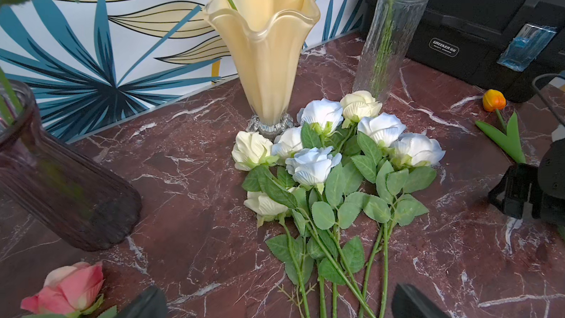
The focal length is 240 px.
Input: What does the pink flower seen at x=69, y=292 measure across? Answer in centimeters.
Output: About 5.3cm.
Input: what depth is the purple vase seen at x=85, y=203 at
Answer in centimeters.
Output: About 29.2cm.
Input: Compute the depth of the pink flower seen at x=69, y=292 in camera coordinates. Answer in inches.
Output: About 11.1in.
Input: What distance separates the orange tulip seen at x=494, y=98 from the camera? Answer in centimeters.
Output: About 48.1cm.
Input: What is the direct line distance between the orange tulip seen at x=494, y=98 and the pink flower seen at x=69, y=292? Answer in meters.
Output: About 0.756m.
